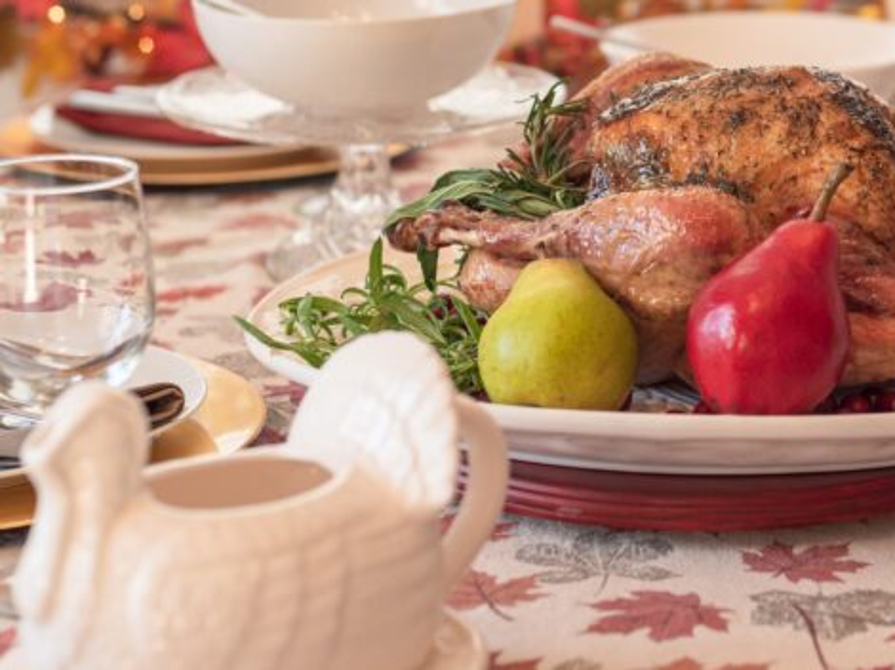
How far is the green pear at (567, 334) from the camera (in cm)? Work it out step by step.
Opposite edges: (477, 345), (637, 345)
Actual size ≈ 8.2 cm
Size in pixels = 637 - 477 = 160 px
Focal length ≈ 1950 px
Distance = focal length × actual size / size in pixels = 1950 × 8.2 / 160 = 99.9 cm
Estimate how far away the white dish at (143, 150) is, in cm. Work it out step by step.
Opposite edges: (38, 108), (321, 155)
Actual size ≈ 26.9 cm
Size in pixels = √((321 - 38)² + (155 - 108)²) = 287 px
Distance = focal length × actual size / size in pixels = 1950 × 26.9 / 287 = 182.8 cm
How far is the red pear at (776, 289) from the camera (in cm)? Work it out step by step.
Opposite edges: (834, 169), (831, 395)
Actual size ≈ 11.3 cm
Size in pixels = √((834 - 831)² + (395 - 169)²) = 226 px
Distance = focal length × actual size / size in pixels = 1950 × 11.3 / 226 = 97.5 cm
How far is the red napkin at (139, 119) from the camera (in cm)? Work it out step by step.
Opposite edges: (55, 111), (239, 140)
Actual size ≈ 17.9 cm
Size in pixels = √((239 - 55)² + (140 - 111)²) = 186 px
Distance = focal length × actual size / size in pixels = 1950 × 17.9 / 186 = 187.7 cm
